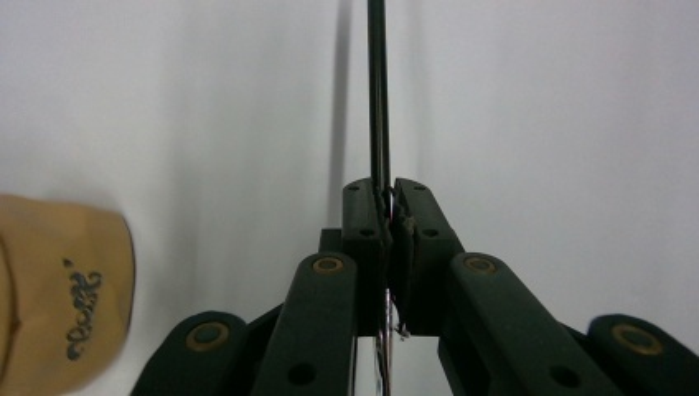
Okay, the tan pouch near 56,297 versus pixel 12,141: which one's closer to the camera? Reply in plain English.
The tan pouch near 56,297 is in front.
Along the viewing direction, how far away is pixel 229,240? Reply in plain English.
Somewhere near 161 mm.
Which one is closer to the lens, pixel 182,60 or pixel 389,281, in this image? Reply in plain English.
The closer one is pixel 389,281.
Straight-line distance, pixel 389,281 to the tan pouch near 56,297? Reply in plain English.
Approximately 116 mm.
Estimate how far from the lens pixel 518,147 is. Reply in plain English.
Its depth is about 151 mm.
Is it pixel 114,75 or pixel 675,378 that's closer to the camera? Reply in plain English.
Going with pixel 675,378.
